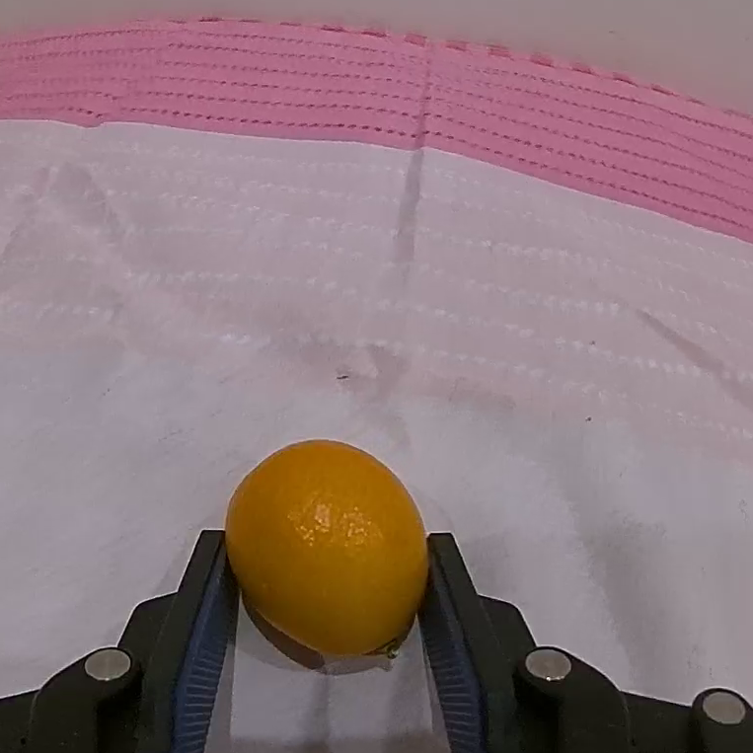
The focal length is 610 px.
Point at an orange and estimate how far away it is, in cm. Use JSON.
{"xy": [328, 549], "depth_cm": 9.9}
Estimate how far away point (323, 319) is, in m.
0.170
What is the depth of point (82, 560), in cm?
12.4
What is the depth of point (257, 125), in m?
0.244
